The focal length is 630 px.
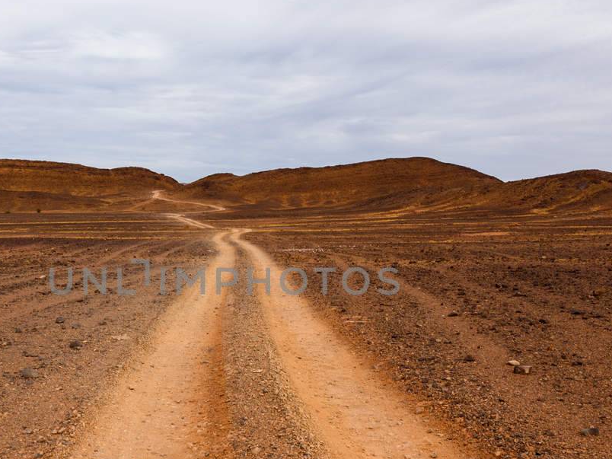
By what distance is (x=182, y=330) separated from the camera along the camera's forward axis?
415 inches

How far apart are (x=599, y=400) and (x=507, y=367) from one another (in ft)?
4.93

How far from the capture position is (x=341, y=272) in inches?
812

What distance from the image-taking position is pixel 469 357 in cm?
898

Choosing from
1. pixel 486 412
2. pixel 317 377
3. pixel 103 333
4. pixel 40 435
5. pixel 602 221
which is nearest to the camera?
pixel 40 435

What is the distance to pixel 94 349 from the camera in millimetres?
8894

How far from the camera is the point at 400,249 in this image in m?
31.5

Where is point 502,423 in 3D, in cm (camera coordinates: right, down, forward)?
(190, 192, 639)

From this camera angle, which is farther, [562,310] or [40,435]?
[562,310]

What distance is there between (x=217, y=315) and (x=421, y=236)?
3159cm

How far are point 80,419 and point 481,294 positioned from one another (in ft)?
36.9

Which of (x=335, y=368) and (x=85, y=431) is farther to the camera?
(x=335, y=368)

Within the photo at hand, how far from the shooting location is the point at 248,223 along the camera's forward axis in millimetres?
66452

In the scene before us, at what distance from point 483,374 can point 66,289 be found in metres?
10.8

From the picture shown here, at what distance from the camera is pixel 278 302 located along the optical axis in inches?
549

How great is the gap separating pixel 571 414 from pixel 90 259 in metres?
21.0

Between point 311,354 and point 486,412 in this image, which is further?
point 311,354

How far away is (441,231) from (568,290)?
32.0 meters

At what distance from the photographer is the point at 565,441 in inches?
232

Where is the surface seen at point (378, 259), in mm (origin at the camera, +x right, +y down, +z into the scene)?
(2829, 1244, 25915)

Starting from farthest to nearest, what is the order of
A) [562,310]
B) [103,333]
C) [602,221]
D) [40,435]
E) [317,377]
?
[602,221] → [562,310] → [103,333] → [317,377] → [40,435]

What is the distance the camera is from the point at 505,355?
9.10 meters

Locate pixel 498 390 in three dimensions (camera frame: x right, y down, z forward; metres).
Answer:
(2.18, 1.87, 7.47)
